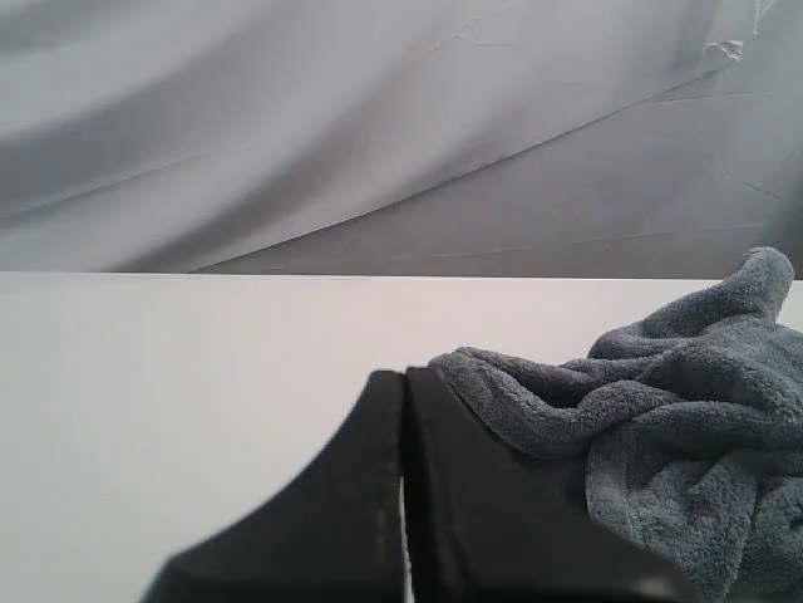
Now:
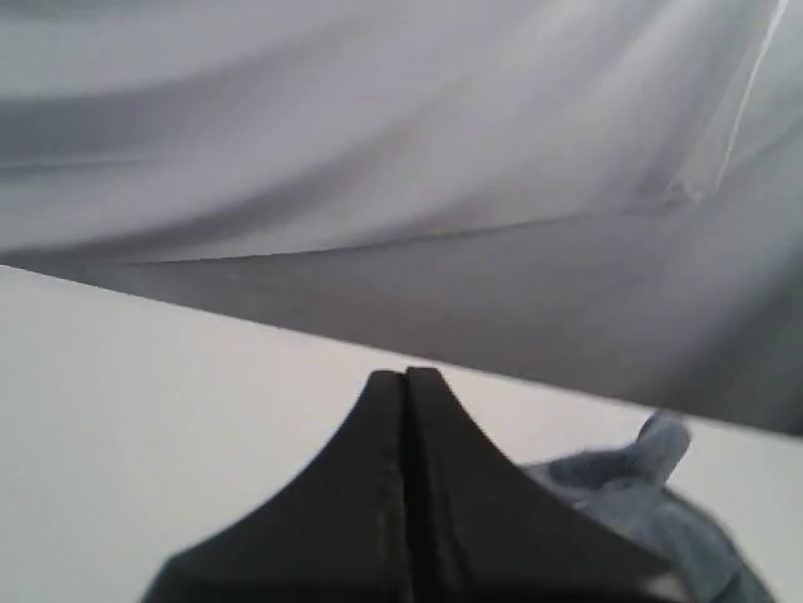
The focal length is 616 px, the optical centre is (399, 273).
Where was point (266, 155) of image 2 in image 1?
[279, 129]
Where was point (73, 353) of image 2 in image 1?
[124, 329]
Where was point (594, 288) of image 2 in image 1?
[647, 187]
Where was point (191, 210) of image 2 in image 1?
[220, 205]
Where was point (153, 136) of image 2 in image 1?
[167, 138]
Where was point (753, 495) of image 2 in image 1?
out of view
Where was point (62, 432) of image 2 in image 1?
[124, 394]
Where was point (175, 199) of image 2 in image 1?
[202, 197]
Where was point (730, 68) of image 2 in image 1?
out of view
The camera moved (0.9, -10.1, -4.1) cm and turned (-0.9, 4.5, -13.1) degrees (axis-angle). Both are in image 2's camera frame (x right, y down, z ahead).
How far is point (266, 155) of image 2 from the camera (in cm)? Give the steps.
Same point in image 1: (279, 129)
Lens distortion: small
Without the rotation = (279, 129) rotated by (0.9, -4.5, 13.1) degrees = (266, 87)
Parallax in y = 87 - 155 = -68 px
Pixels from centre = 87 - 273 = -186 px
Depth = (focal length * move down - pixels from centre * move ahead) / parallax = (616 * (-10.1) - (-186) * (-4.1)) / (-68) = (-6221.6 - 762.6) / (-68) = -6984.2 / (-68) = 102.7 cm
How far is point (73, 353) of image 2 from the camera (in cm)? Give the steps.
Same point in image 1: (124, 329)
Lens distortion: small
Without the rotation = (124, 329) rotated by (0.9, -4.5, 13.1) degrees = (60, 249)
Parallax in y = 249 - 353 = -104 px
Pixels from centre = 249 - 273 = -24 px
Depth = (focal length * move down - pixels from centre * move ahead) / parallax = (616 * (-10.1) - (-24) * (-4.1)) / (-104) = (-6221.6 - 98.4) / (-104) = -6320 / (-104) = 60.8 cm
